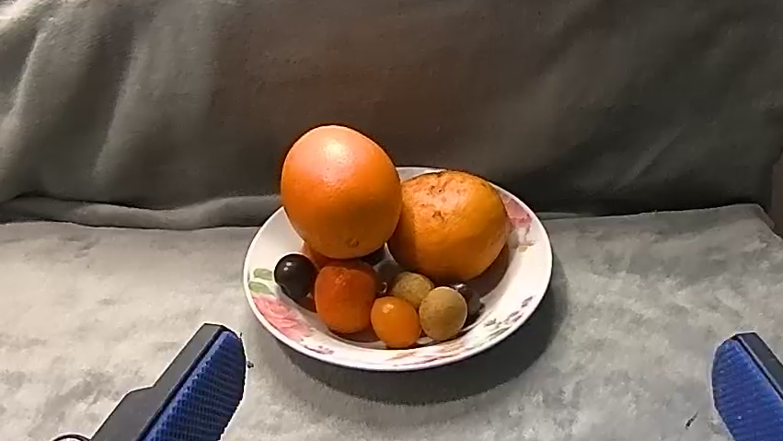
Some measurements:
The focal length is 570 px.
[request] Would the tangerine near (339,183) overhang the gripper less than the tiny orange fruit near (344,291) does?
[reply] No.
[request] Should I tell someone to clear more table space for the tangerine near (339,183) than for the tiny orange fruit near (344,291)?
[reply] Yes.
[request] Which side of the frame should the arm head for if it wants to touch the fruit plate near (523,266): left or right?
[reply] Right.
